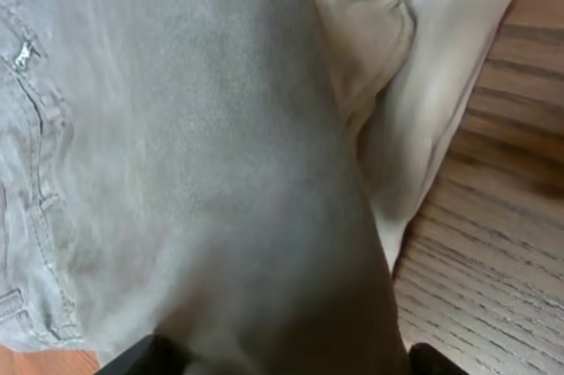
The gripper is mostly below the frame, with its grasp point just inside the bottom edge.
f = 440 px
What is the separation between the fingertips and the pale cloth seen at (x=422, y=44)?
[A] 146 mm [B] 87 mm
[B] 87 mm
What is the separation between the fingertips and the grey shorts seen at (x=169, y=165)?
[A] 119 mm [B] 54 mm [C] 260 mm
[B] 54 mm
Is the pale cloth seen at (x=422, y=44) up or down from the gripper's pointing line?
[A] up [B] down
[A] up
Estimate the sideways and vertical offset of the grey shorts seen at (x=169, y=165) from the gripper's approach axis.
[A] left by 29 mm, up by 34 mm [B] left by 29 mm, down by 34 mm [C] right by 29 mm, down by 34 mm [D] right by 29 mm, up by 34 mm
[A] left by 29 mm, up by 34 mm
